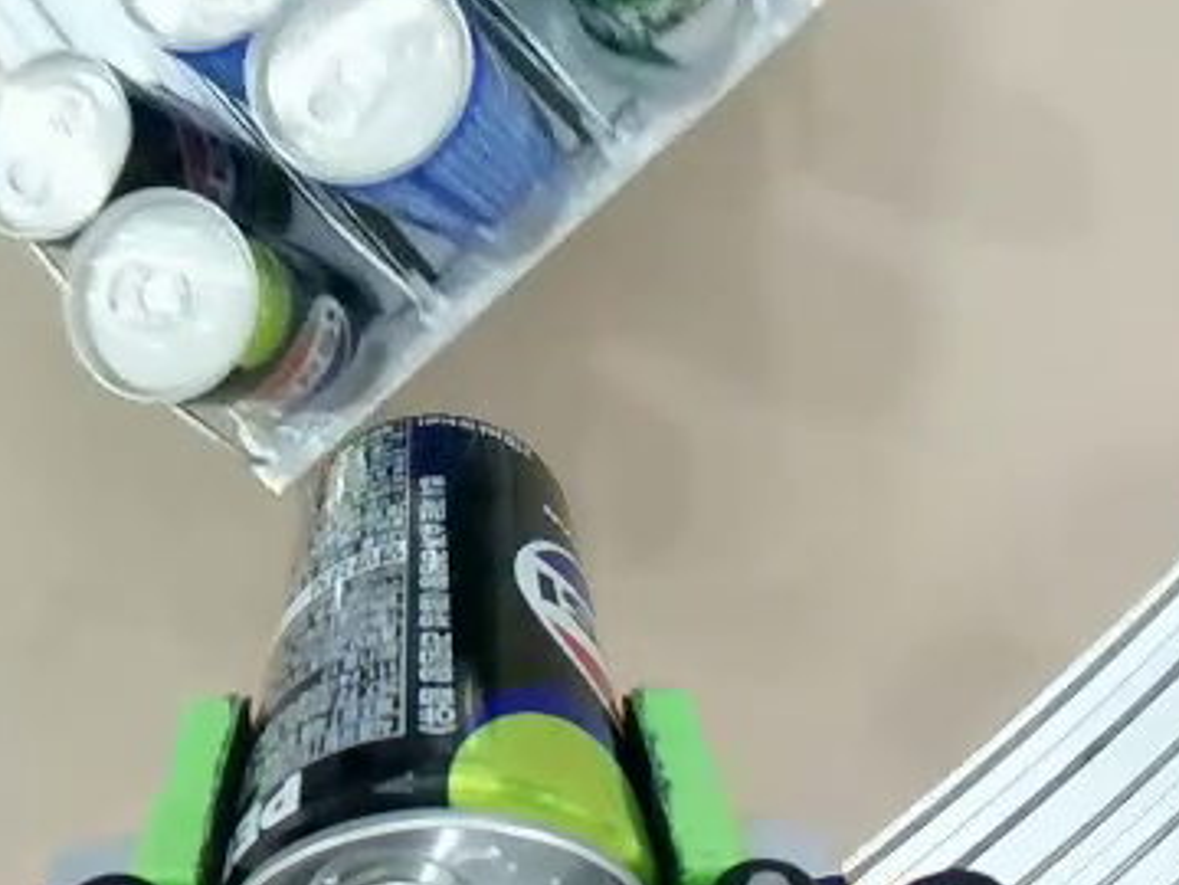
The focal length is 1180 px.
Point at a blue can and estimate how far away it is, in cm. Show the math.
Location: (384, 96)
Edges: (321, 183), (474, 30)
Apparent span = √((474 − 321)² + (183 − 30)²) = 216 px
Actual span ≈ 4.7 cm
Distance = focal length × actual span ÷ apparent span = 1180 × 4.7 ÷ 216 = 25.7 cm
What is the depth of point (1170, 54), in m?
0.336
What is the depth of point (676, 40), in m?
0.310
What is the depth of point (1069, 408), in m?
0.342
